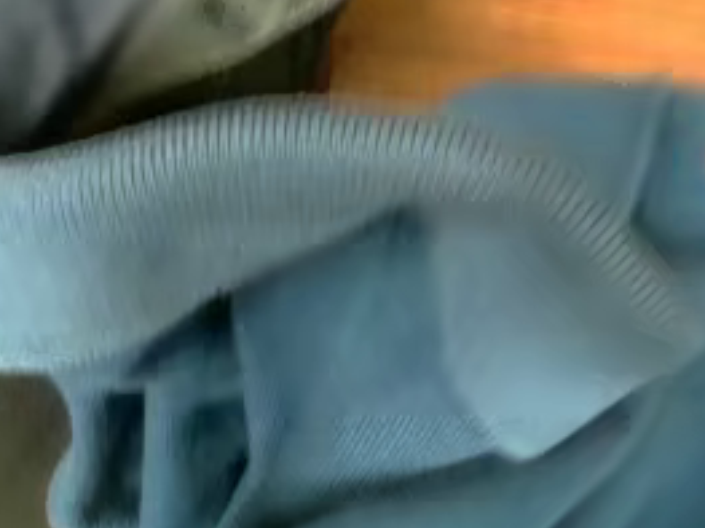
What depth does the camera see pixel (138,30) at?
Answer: 6.3 inches.
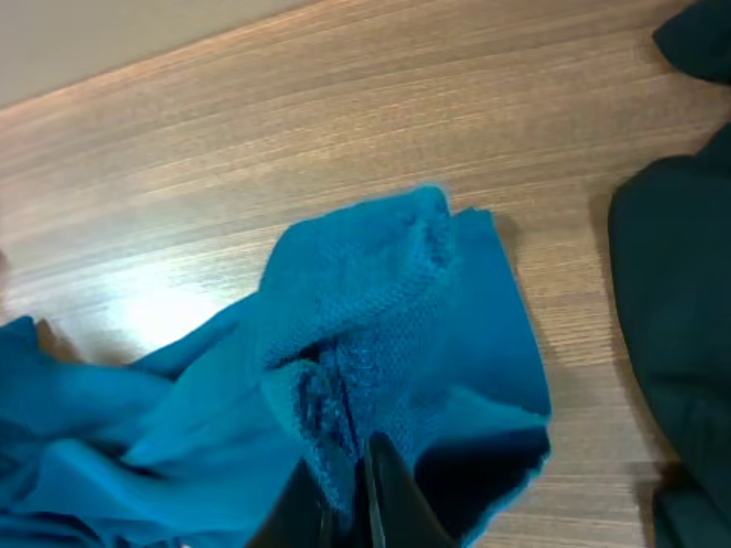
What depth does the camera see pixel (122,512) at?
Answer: 14.5 inches.
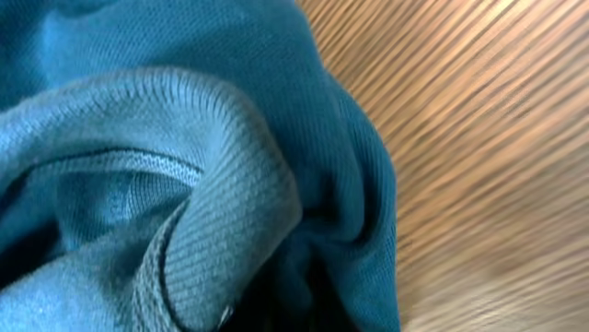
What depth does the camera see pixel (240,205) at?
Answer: 2.5 inches.
